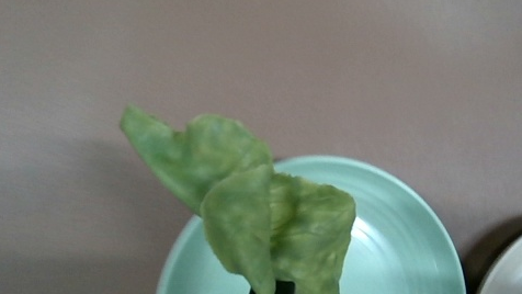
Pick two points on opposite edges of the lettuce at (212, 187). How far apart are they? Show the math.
Actual size ~ 9.6 cm
Opposite edges: (121, 127), (342, 272)
Size in the image = sqrt((342 - 121)**2 + (272 - 127)**2) = 264 px
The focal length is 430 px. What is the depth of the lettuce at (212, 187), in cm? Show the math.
Depth = focal length * actual size / size in the image = 430 * 9.6 / 264 = 15.6 cm
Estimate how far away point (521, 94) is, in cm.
31.5
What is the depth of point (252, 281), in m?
0.136
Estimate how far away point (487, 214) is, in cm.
30.3
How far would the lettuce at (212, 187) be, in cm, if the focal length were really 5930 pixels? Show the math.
Depth = focal length * actual size / size in the image = 5930 * 9.6 / 264 = 215.6 cm
